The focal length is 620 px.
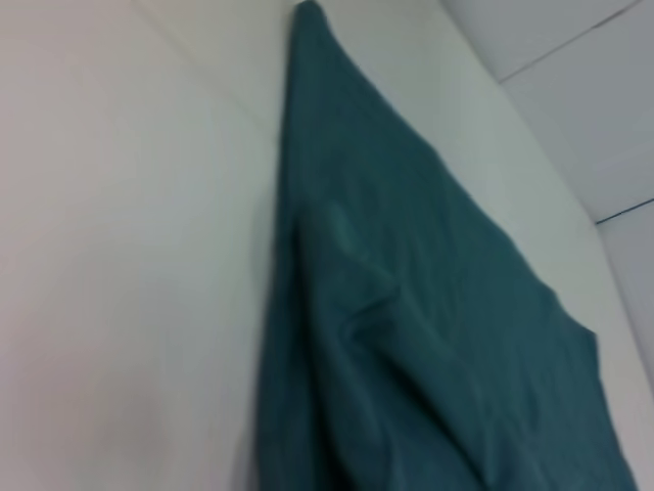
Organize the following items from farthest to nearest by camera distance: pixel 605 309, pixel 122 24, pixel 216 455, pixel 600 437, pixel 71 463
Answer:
1. pixel 605 309
2. pixel 600 437
3. pixel 122 24
4. pixel 216 455
5. pixel 71 463

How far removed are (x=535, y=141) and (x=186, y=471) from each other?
2.896 feet

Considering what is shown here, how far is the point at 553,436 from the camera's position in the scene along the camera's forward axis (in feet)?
1.598

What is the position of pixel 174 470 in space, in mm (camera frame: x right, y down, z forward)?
(-47, 71, 201)

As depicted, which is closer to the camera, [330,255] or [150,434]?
[150,434]

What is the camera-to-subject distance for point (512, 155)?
0.801 meters

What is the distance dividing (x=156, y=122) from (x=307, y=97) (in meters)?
0.143

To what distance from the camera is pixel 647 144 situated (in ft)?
3.205

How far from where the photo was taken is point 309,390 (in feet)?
0.884

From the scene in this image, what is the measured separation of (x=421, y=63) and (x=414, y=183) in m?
0.217

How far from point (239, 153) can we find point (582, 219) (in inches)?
33.51

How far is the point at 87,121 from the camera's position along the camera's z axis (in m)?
0.234

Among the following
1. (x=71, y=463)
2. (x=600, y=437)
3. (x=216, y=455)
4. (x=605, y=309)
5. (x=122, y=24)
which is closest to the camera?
(x=71, y=463)

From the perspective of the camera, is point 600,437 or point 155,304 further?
point 600,437

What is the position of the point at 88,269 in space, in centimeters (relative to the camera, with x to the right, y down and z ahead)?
(-7.6, 0.7, 20.6)

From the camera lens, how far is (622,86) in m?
0.914

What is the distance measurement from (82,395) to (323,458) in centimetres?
11.0

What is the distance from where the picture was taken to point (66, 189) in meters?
0.213

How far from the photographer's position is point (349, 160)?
401 mm

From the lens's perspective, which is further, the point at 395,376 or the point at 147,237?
the point at 395,376

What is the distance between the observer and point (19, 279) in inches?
7.31

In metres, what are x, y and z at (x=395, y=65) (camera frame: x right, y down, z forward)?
(0.069, -0.167, 0.571)

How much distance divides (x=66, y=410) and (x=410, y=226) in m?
0.297
